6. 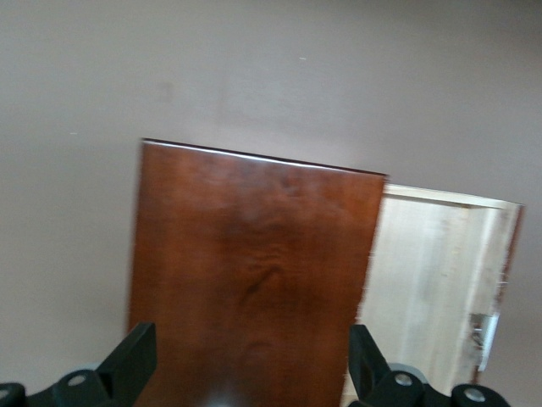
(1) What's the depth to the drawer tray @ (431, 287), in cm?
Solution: 45.6cm.
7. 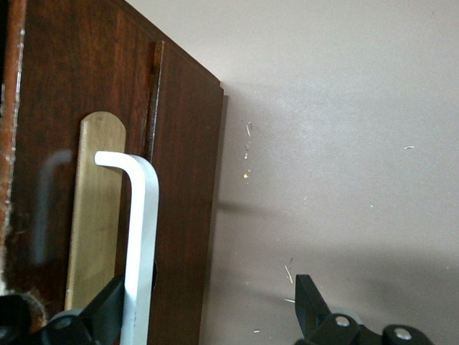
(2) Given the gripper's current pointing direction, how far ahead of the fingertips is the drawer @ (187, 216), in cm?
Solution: 6.6cm.
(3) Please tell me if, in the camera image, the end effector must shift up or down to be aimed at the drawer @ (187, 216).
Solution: Up.
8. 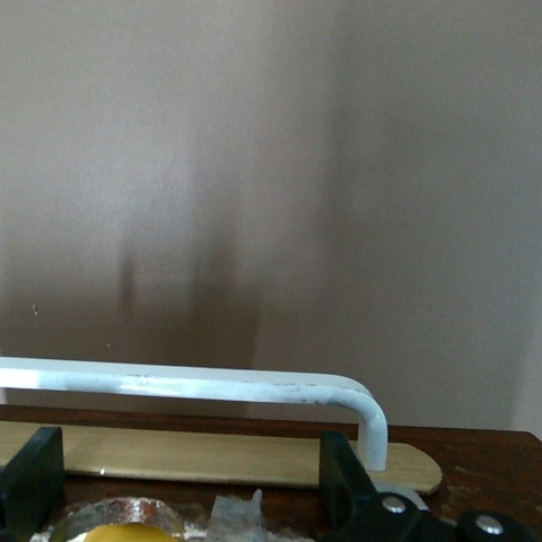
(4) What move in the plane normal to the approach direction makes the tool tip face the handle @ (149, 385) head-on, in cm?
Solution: 1.5cm to the left, then 2.2cm up.
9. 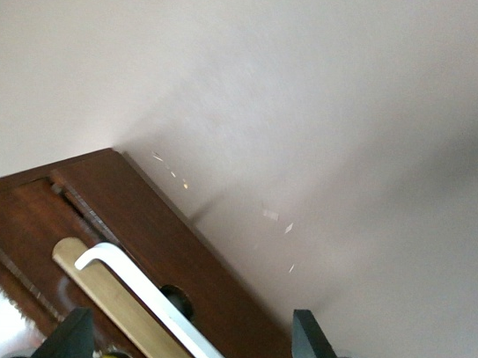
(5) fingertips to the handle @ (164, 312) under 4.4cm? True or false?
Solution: False.
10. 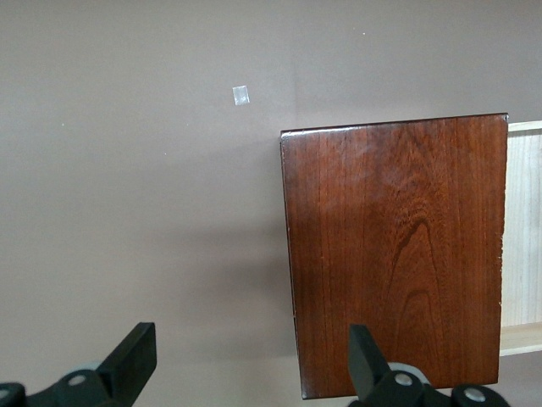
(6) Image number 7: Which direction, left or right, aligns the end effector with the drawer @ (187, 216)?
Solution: Left.
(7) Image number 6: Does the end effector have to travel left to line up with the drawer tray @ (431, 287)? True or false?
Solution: False.
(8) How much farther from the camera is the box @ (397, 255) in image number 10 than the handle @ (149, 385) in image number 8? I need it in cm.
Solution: 22.7cm.
